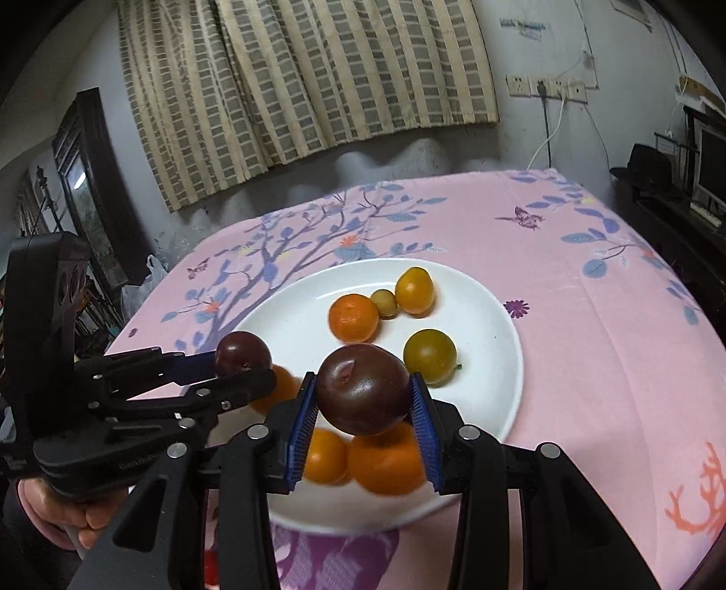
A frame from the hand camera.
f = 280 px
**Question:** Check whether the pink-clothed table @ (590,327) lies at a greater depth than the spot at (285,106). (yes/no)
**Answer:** no

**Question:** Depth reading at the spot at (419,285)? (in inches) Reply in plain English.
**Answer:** Relative to the camera, the spot at (419,285) sits at a depth of 9.4in.

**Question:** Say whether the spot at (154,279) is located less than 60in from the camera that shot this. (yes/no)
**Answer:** yes

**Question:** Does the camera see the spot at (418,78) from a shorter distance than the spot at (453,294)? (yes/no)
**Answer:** no

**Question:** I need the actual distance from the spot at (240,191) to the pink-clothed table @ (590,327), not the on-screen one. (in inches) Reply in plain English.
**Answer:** Straight-line distance, the spot at (240,191) to the pink-clothed table @ (590,327): 49.0in.

